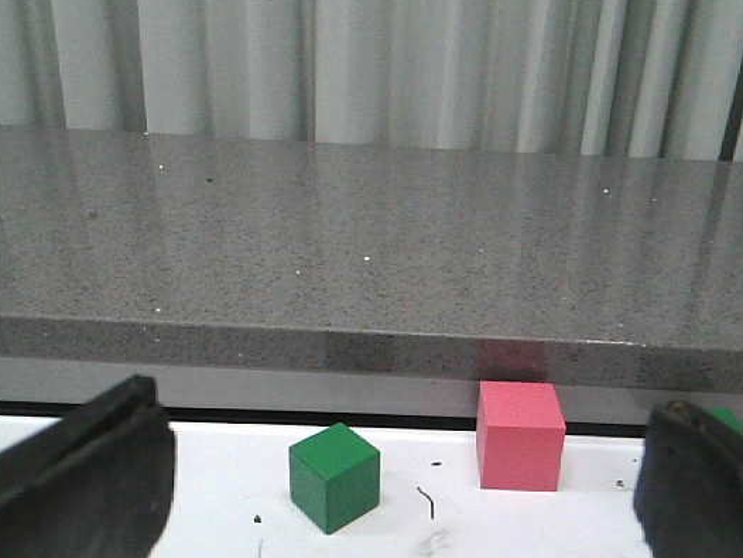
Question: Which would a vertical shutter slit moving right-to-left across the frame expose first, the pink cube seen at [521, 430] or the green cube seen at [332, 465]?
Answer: the pink cube

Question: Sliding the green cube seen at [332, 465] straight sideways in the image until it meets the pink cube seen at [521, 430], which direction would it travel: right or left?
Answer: right

